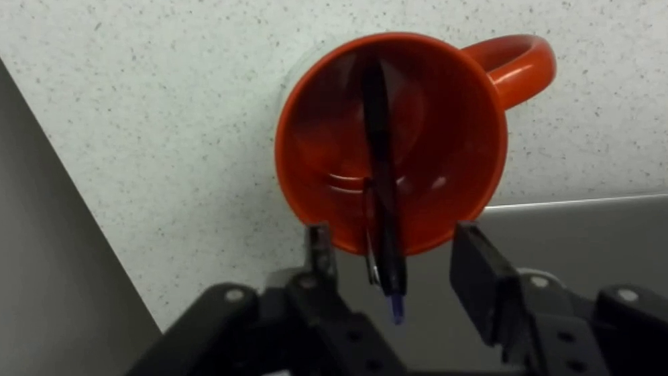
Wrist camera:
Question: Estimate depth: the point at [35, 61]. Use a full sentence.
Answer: The distance from the camera to the point at [35, 61] comes out to 24.6 centimetres.

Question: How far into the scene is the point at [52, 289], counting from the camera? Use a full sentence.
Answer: Relative to the camera, the point at [52, 289] sits at a depth of 31.6 centimetres.

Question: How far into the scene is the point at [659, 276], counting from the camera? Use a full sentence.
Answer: The depth of the point at [659, 276] is 29.0 centimetres.

